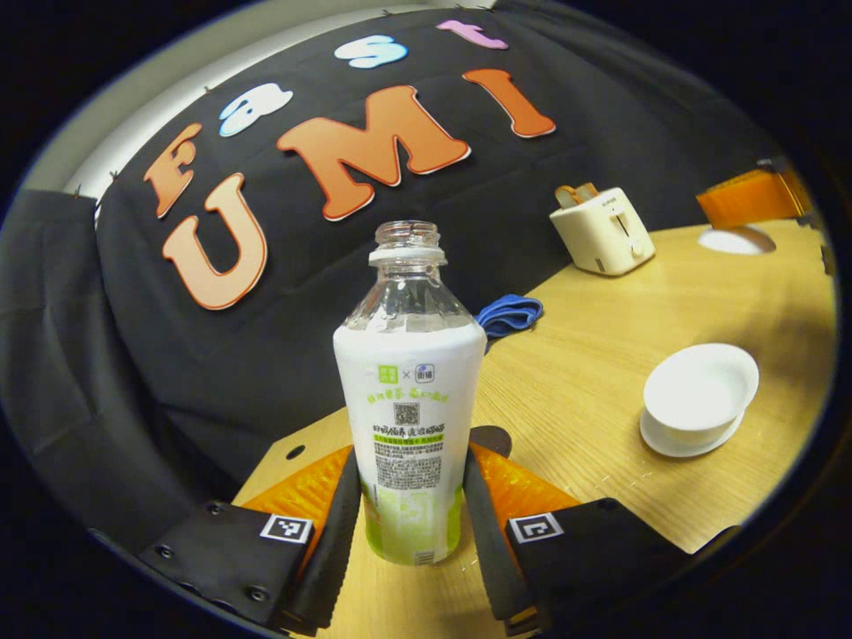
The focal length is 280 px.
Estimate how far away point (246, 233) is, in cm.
49.7
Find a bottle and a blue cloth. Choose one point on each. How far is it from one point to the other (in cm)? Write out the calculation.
Bottle: at (411, 340), depth ≈ 8.3 cm
Blue cloth: at (509, 316), depth ≈ 44.7 cm
Difference across the image ≈ 16.9 cm
Depth difference = 44.7 - 8.3 = 36.4 cm
Distance = sqrt(difference across the image^2 + depth difference^2) = sqrt(16.9^2 + 36.4^2) = 40.1 cm
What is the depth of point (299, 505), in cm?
7.4
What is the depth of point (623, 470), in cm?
11.3
